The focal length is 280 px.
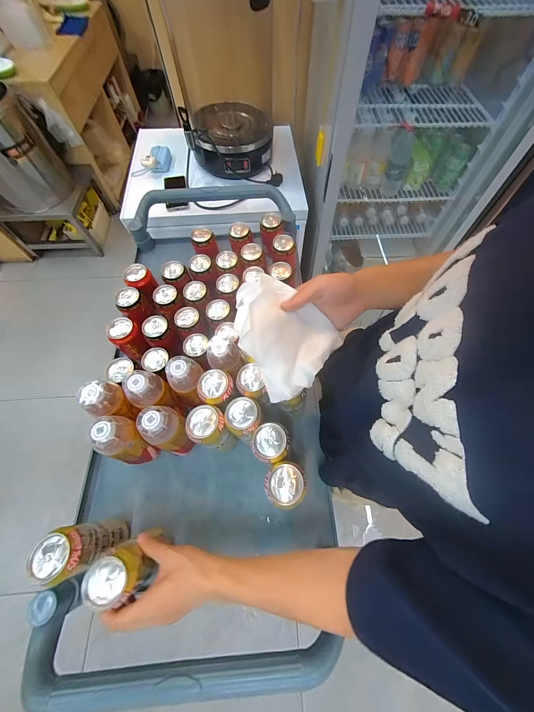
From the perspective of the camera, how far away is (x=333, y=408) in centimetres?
51.5

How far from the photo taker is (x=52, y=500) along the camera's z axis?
4.694 feet

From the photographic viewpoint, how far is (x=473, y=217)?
0.945 meters

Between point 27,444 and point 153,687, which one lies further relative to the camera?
point 27,444

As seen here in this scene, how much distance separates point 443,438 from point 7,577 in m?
1.809

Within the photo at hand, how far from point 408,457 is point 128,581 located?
39.6 cm

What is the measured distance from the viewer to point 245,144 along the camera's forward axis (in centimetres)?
86.8

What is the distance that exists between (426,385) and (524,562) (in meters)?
0.131

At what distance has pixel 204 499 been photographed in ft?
1.942

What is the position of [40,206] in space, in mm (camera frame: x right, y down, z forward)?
(-1256, -852, 1561)

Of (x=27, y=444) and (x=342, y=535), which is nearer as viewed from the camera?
(x=342, y=535)

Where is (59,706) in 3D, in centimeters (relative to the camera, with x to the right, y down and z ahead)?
(-24.6, 41.6, 39.1)

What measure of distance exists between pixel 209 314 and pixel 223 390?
0.206 m

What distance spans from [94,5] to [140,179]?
1.862 m

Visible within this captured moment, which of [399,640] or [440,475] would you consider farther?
[399,640]

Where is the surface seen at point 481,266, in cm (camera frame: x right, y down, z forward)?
(19.3, -8.2, 22.9)

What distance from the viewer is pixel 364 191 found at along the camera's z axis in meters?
0.969

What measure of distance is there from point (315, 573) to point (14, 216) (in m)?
2.128

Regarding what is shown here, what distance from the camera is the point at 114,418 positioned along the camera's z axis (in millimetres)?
500

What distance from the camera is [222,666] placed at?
40.7 cm

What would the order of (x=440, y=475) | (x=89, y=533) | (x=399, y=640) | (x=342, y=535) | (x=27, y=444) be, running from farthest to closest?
(x=27, y=444)
(x=342, y=535)
(x=89, y=533)
(x=399, y=640)
(x=440, y=475)

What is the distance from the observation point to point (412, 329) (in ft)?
1.007

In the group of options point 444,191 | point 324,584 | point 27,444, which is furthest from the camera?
point 27,444
